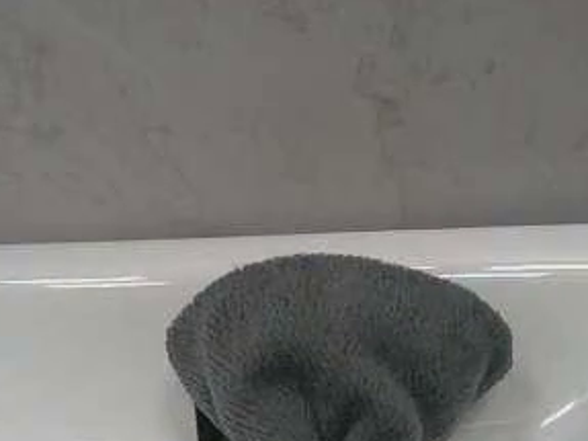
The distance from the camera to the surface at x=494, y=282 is 22.5 cm.
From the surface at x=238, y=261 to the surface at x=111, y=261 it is 4.1 cm.
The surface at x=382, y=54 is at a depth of 22.2 cm.
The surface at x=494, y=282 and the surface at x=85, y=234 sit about 12.8 cm from each other.
